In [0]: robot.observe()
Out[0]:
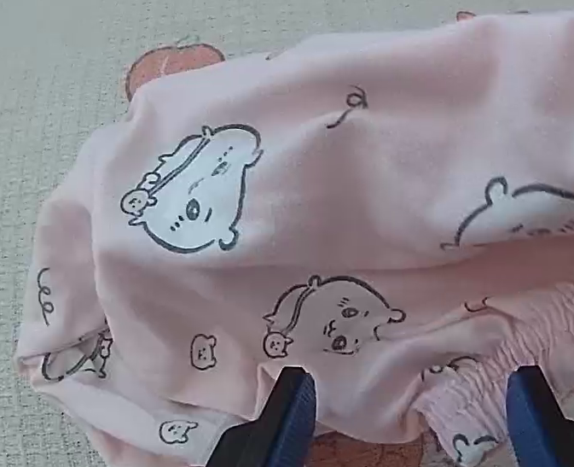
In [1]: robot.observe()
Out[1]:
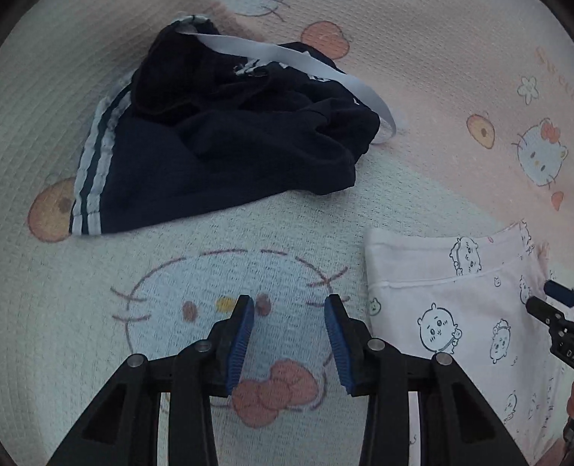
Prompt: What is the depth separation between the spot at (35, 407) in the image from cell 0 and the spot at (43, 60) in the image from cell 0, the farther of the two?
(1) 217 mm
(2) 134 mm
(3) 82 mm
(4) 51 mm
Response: (3)

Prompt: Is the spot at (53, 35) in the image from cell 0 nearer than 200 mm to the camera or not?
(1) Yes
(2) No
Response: (2)

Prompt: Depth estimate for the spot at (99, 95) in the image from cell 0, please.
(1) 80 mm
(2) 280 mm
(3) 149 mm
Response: (2)

